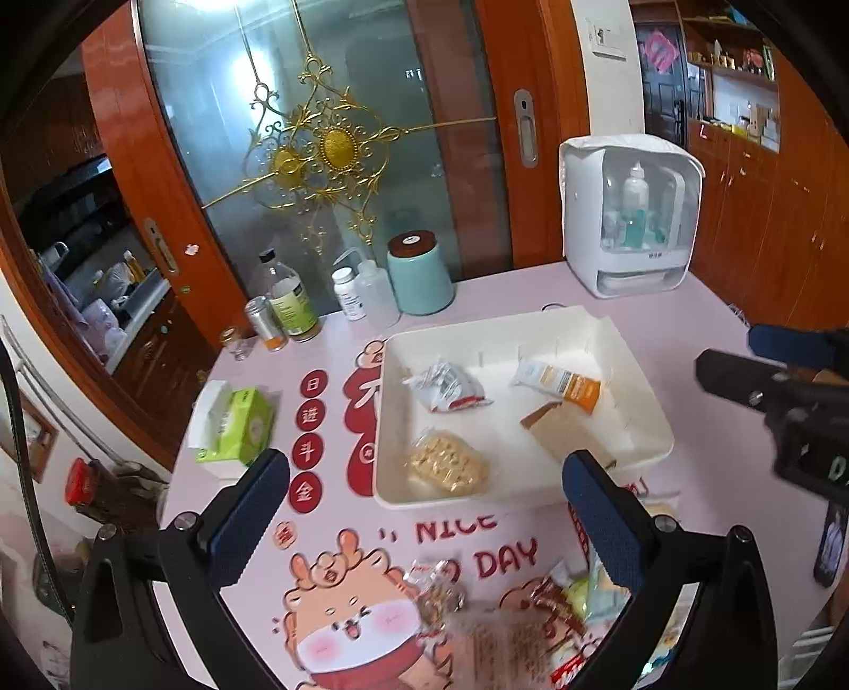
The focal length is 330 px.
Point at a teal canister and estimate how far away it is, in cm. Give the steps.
Position in the image: (419, 276)
Edges: (407, 232), (431, 313)
Span in the image = sqrt((431 - 407)^2 + (313 - 232)^2) = 84 px
Real span ≈ 15.5 cm
Depth = focal length * real span / span in the image = 330 * 15.5 / 84 = 60.9 cm
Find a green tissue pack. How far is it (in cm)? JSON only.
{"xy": [245, 422], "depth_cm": 42.4}
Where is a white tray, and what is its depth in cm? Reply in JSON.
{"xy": [629, 420], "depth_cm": 35.1}
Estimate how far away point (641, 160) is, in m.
0.388
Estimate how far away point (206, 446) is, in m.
0.374
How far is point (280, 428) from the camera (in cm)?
48.9
